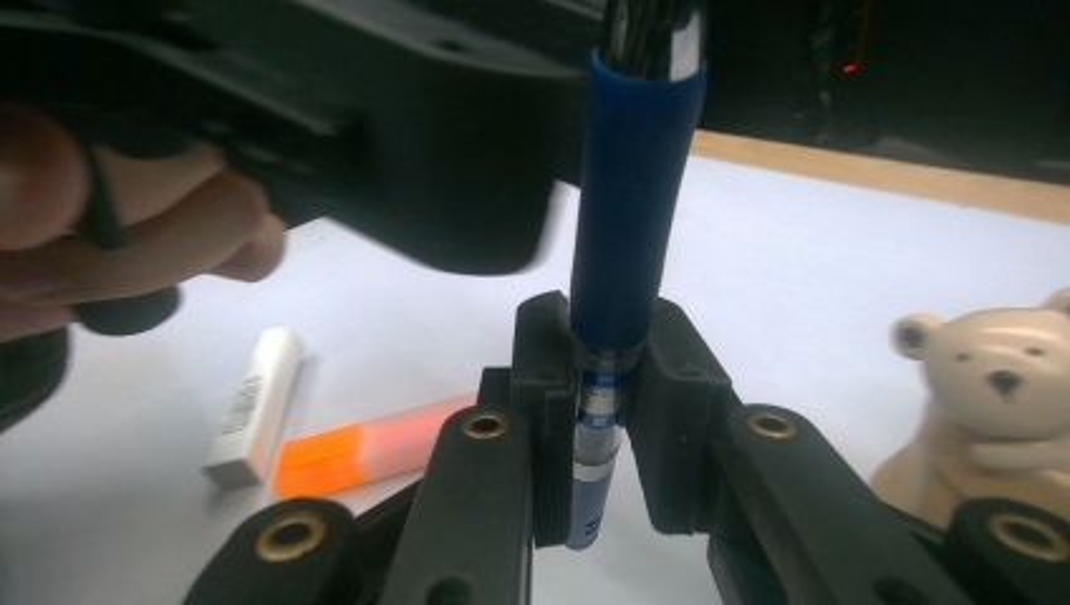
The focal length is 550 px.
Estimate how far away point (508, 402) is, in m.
0.082
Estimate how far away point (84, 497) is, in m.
0.246
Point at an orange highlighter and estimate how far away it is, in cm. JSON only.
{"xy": [367, 455], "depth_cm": 22.4}
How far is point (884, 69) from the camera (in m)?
1.680
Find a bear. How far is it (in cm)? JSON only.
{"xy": [998, 371], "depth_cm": 10.2}
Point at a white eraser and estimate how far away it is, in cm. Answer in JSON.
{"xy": [253, 404], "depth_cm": 25.1}
